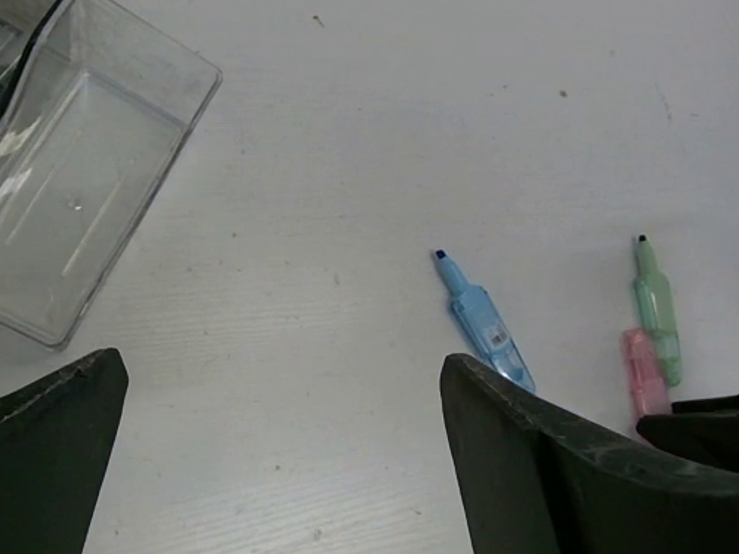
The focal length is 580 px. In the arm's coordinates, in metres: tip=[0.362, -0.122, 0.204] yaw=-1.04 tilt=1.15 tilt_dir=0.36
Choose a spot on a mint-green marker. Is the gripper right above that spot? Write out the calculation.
Mint-green marker: pixel (652, 285)
Going straight down, the gripper lands at: (176, 402)
Gap right in the image ≈ 0.348 m
Gap up in the image ≈ 0.093 m
Image right, in the arm's axes = (cos(yaw), sin(yaw)) = (cos(-1.04), sin(-1.04)) = (0.506, -0.862)
Image up, in the arm's axes = (-sin(yaw), cos(yaw)) = (0.862, 0.506)
Move = gap right × image right + gap up × image up = 0.348 × (0.506, -0.862) + 0.093 × (0.862, 0.506) = (0.256, -0.253) m
Target = tip + move = (0.362, -0.122) + (0.256, -0.253) = (0.618, -0.375) m
Distance to move = √(0.256² + (-0.253)²) = 0.360 m
Lined up (within 0.02 m)? 0.360 ≥ 0.02, so no
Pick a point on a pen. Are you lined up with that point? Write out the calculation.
Pen: pixel (475, 312)
Going straight down, the gripper lands at: (176, 402)
Gap right in the image ≈ 0.187 m
Gap up in the image ≈ 0.061 m
Image right, in the arm's axes = (cos(yaw), sin(yaw)) = (cos(-1.04), sin(-1.04)) = (0.506, -0.862)
Image up, in the arm's axes = (-sin(yaw), cos(yaw)) = (0.862, 0.506)
Move = gap right × image right + gap up × image up = 0.187 × (0.506, -0.862) + 0.061 × (0.862, 0.506) = (0.147, -0.130) m
Target = tip + move = (0.362, -0.122) + (0.147, -0.130) = (0.509, -0.252) m
Distance to move = √(0.147² + (-0.130)²) = 0.196 m
Lined up (within 0.02 m)? 0.196 ≥ 0.02, so no
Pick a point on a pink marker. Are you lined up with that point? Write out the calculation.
Pink marker: pixel (648, 386)
Going straight down, the gripper lands at: (176, 402)
Gap right in the image ≈ 0.338 m
Gap up in the image ≈ 0.017 m
Image right, in the arm's axes = (cos(yaw), sin(yaw)) = (cos(-1.04), sin(-1.04)) = (0.506, -0.862)
Image up, in the arm's axes = (-sin(yaw), cos(yaw)) = (0.862, 0.506)
Move = gap right × image right + gap up × image up = 0.338 × (0.506, -0.862) + 0.017 × (0.862, 0.506) = (0.186, -0.283) m
Target = tip + move = (0.362, -0.122) + (0.186, -0.283) = (0.548, -0.405) m
Distance to move = √(0.186² + (-0.283)²) = 0.339 m
Lined up (within 0.02 m)? 0.339 ≥ 0.02, so no
